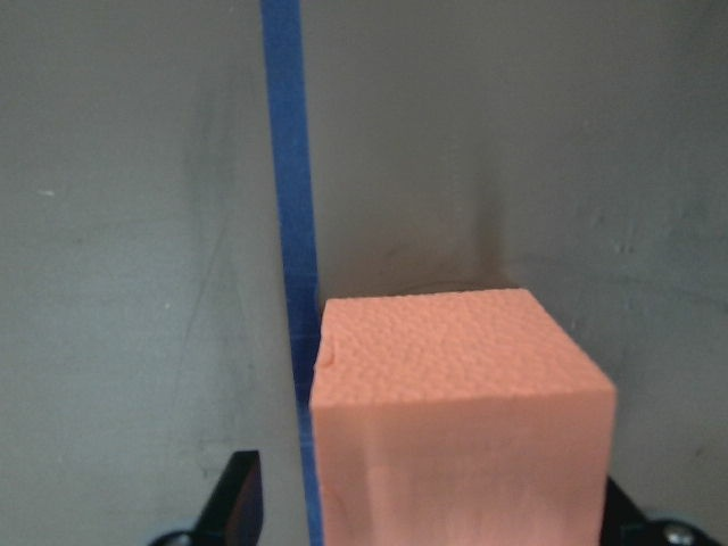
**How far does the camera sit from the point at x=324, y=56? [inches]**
Roughly 5.4 in from the viewpoint.

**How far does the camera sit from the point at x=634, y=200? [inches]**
Roughly 5.9 in from the viewpoint.

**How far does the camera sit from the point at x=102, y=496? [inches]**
Roughly 6.9 in from the viewpoint.

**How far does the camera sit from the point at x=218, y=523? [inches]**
Roughly 4.4 in from the viewpoint.

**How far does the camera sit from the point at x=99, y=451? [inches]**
Roughly 6.7 in from the viewpoint.

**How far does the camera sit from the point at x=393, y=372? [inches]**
Roughly 4.5 in from the viewpoint.

